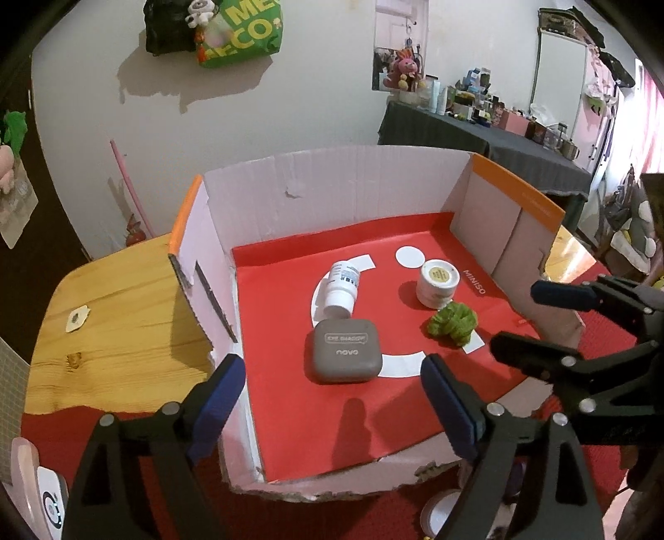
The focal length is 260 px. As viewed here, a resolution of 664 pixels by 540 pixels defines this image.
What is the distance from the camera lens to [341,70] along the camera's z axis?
0.84 meters

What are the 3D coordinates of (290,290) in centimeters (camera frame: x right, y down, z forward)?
(-3.9, 0.3, 23.3)

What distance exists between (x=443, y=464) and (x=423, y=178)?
25.1 cm

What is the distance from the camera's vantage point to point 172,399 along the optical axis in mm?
163

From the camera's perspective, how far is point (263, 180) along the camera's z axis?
19.8cm

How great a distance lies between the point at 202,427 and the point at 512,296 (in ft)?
0.93

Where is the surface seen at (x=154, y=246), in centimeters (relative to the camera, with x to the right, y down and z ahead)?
(-25.3, -5.8, 29.5)

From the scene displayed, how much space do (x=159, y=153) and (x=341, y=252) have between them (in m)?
1.15

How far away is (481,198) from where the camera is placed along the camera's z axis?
0.779ft

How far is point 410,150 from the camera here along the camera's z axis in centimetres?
21.5

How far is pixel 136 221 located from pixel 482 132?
5.378 feet

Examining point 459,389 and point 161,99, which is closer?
point 459,389

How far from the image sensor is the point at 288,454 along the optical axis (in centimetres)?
13.6

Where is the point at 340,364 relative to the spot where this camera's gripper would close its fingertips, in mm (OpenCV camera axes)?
(5, 16, 34)

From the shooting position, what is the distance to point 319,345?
0.571 ft

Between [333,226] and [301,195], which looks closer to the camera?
[301,195]

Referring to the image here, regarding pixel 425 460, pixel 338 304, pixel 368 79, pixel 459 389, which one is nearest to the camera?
pixel 459 389

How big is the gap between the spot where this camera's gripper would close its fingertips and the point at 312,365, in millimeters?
45

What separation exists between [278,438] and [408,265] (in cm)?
20.1

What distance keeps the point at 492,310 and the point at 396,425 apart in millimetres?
145

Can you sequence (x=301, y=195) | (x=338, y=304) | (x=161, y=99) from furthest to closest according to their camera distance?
1. (x=161, y=99)
2. (x=301, y=195)
3. (x=338, y=304)

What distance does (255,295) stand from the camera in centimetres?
22.8

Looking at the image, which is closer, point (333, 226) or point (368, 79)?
point (333, 226)

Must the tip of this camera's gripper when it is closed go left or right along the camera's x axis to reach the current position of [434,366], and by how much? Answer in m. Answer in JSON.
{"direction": "right", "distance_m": 0.043}

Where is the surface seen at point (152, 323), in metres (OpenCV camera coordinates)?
(-0.183, 0.036, 0.211)

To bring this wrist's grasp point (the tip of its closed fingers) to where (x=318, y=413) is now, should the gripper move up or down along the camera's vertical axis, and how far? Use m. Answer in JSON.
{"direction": "down", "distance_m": 0.050}

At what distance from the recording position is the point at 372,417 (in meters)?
0.15
